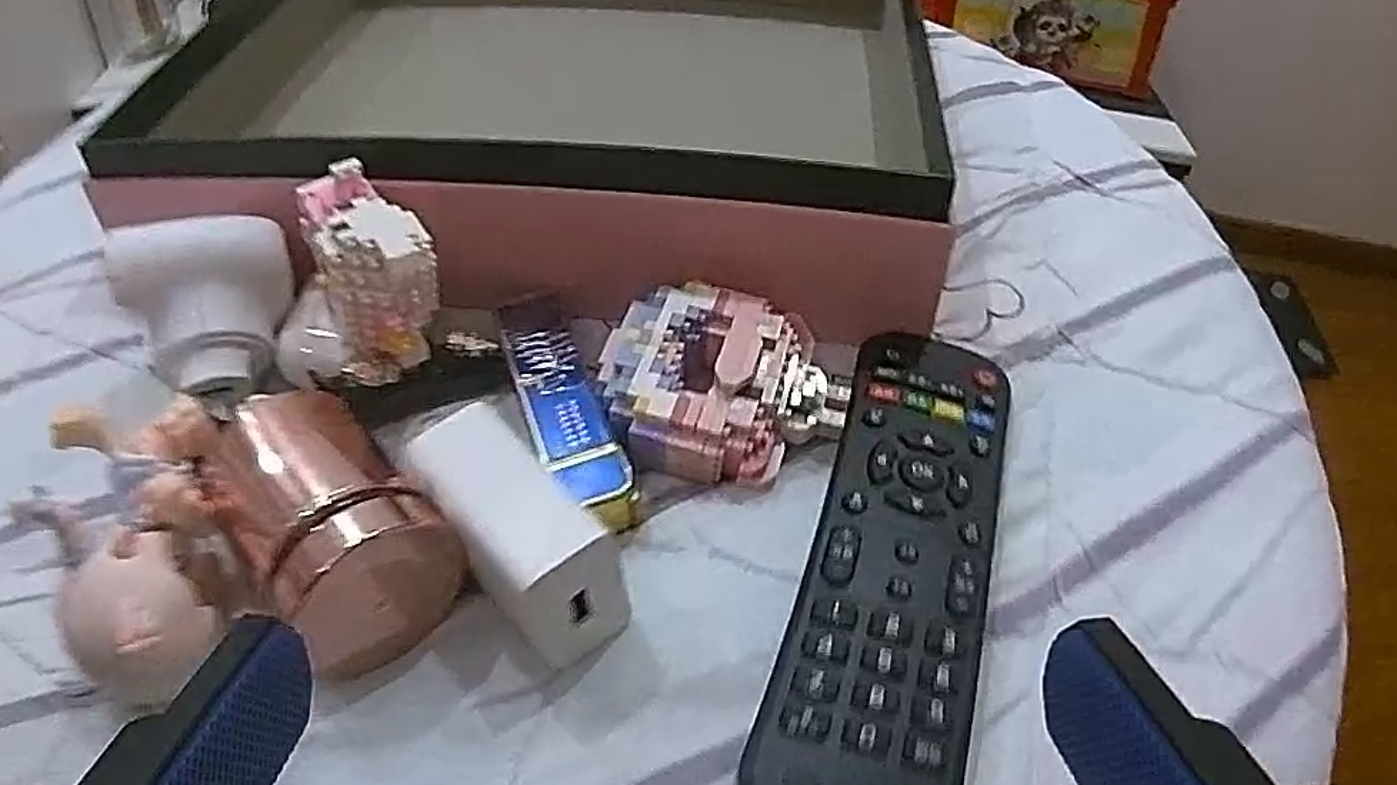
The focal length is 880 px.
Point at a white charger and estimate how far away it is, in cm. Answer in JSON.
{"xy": [533, 543], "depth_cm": 17.0}
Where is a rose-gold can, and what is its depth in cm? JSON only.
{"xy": [347, 528], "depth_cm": 17.0}
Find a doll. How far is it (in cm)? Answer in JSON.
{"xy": [133, 600], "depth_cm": 15.7}
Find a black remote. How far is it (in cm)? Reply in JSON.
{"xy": [883, 614], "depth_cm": 18.1}
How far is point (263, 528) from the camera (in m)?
0.174
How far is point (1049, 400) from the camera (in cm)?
23.9
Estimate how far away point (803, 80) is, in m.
0.359
